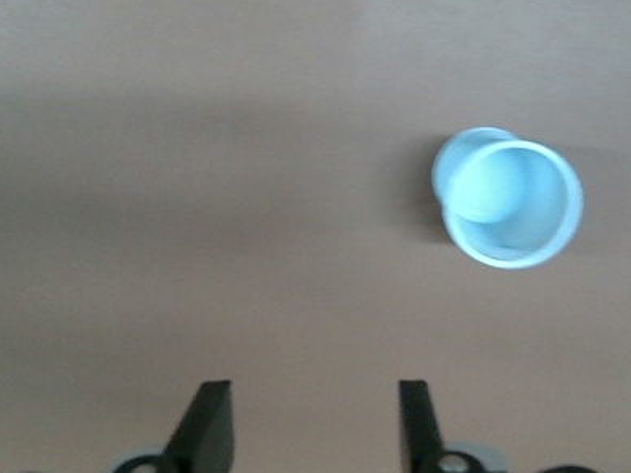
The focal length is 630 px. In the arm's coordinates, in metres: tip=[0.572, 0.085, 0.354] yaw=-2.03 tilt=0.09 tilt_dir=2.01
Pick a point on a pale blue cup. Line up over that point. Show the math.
Pale blue cup: at (509, 198)
Where the gripper would land: (362, 177)
Gap right in the picture ~ 0.119 m
Gap up in the picture ~ -0.017 m
Picture right, in the arm's axes = (cos(yaw), sin(yaw)) = (cos(-2.03), sin(-2.03)) = (-0.443, -0.896)
Picture up, in the arm's axes = (-sin(yaw), cos(yaw)) = (0.896, -0.443)
Move = gap right * picture right + gap up * picture up = 0.119 * (-0.443, -0.896) + (-0.017) * (0.896, -0.443) = (-0.068, -0.099) m
New position = tip + move = (0.572, 0.085) + (-0.068, -0.099) = (0.504, -0.014) m
Length of the move = sqrt((-0.068)**2 + (-0.099)**2) = 0.120 m
Lined up to begin with (within 0.02 m)? 0.120 >= 0.02, so no
